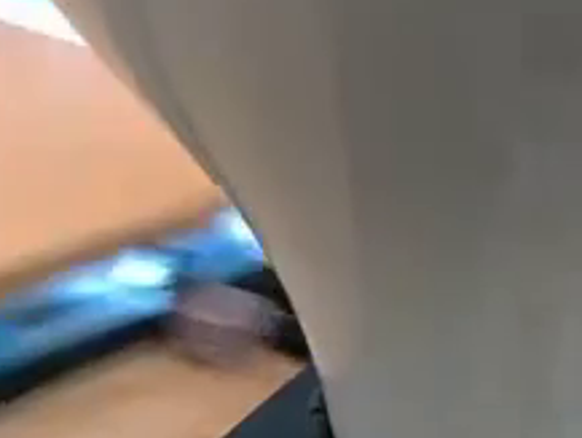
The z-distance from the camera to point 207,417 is 23 inches.
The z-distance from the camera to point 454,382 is 3 inches.
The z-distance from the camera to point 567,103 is 2 inches.
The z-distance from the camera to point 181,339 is 27 inches.
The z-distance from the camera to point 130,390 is 24 inches.
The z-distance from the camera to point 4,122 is 35 inches.
